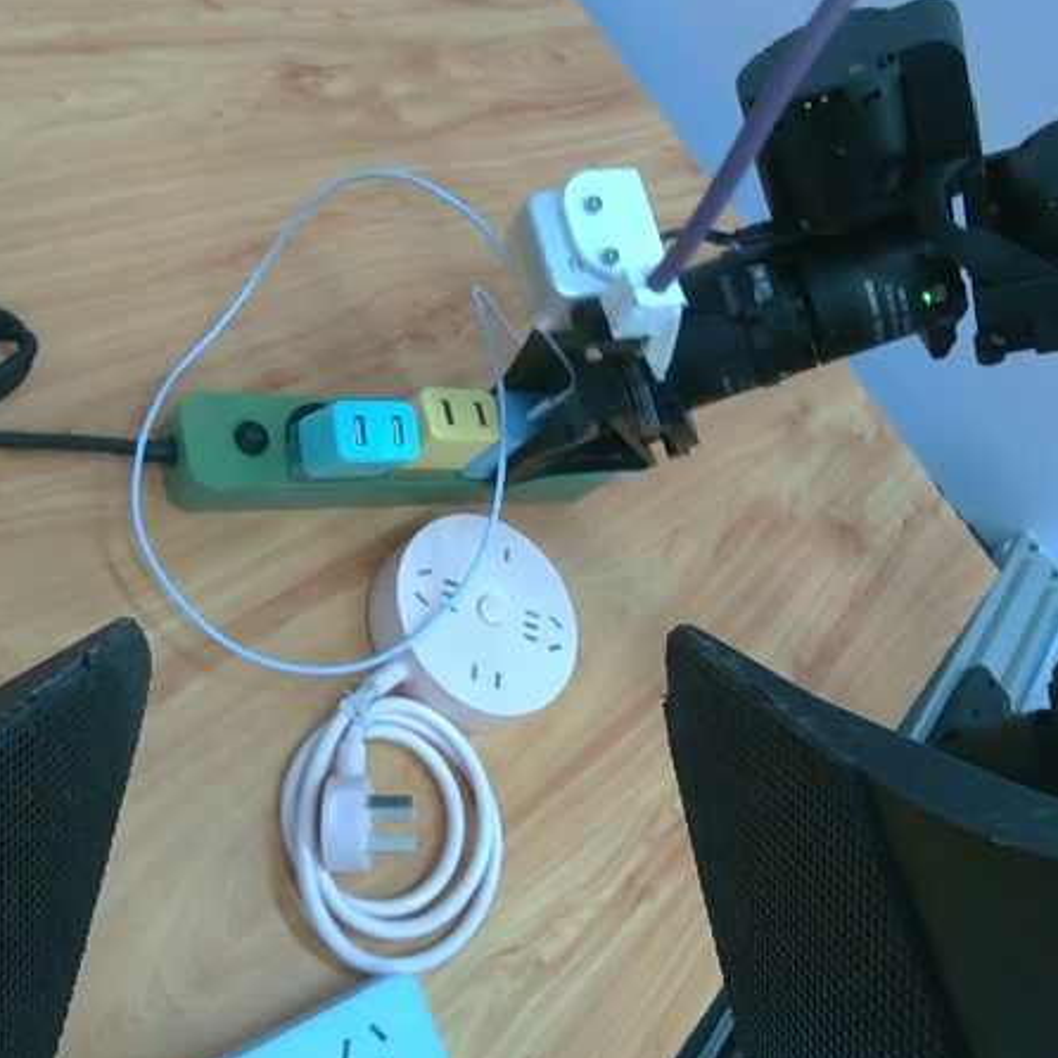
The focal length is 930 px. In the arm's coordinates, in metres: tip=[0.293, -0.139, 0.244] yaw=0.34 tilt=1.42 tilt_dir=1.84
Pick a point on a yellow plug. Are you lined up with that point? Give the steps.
Yellow plug: pixel (459, 418)
Going straight down, the gripper lands at: (104, 881)
Offset right in the image ≈ 0.105 m
Offset up in the image ≈ 0.192 m
Image right, in the arm's axes = (cos(yaw), sin(yaw)) = (cos(0.34), sin(0.34)) = (0.943, 0.333)
Image up, in the arm's axes = (-sin(yaw), cos(yaw)) = (-0.333, 0.943)
Move = offset right * image right + offset up * image up = 0.105 * (0.943, 0.333) + 0.192 * (-0.333, 0.943) = (0.035, 0.216) m
Goal = tip + move = (0.293, -0.139) + (0.035, 0.216) = (0.328, 0.077) m
Distance to move = sqrt(0.035^2 + 0.216^2) = 0.219 m
Lined up (within 0.02 m)? 0.219 >= 0.02, so no
